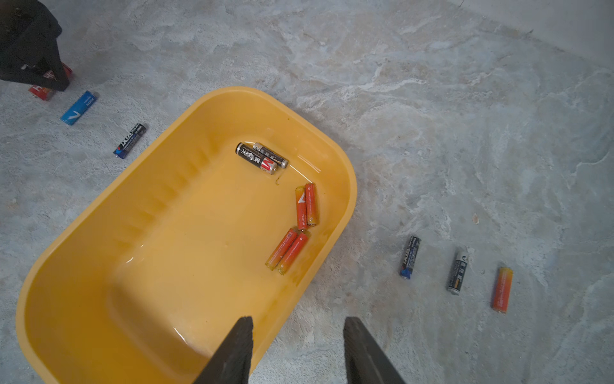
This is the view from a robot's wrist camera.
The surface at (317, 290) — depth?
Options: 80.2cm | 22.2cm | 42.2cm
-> 22.2cm
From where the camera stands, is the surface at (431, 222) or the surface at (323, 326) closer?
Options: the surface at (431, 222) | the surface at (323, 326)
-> the surface at (323, 326)
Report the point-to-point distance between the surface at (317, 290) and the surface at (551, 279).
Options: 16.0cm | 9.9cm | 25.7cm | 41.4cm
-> 25.7cm
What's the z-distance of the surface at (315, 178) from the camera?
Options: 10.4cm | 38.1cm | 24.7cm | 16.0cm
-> 24.7cm
